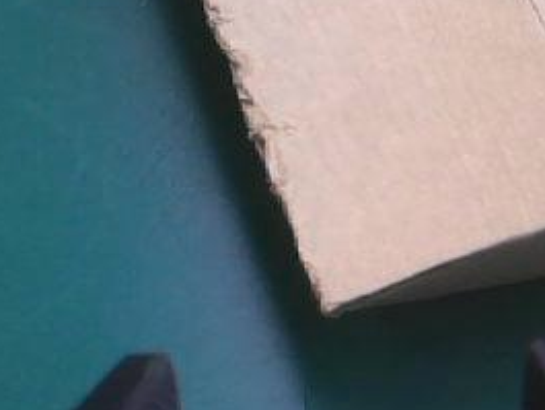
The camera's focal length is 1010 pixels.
Input: please estimate depth for the point at [202, 322]
I need it in mm. Reply in plain English.
Output: It's roughly 224 millimetres from the lens.
Input: Under 510 millimetres from the camera, the point at [461, 283]? Return a boolean.
Output: true
Input: Taking depth into account, what's the distance between the point at [85, 87] and the point at [1, 237]? I need it in mm. Reply in plain English.
Output: Approximately 43 millimetres.
Input: the depth at the point at [1, 237]? I need it in mm. Reply in plain English.
Output: That's 234 millimetres.
Input: i need the depth for the point at [338, 322]
I need it in mm. Reply in plain English.
Output: Looks like 223 millimetres.
Input: Which has the lower depth value, the point at [124, 380] or the point at [81, 289]? Reply in plain English.
Output: It looks like the point at [124, 380] is nearer.
Input: From this vantage point, how far off is the point at [85, 87]? I need it in mm. Reply in plain English.
Output: Maybe 253 millimetres.
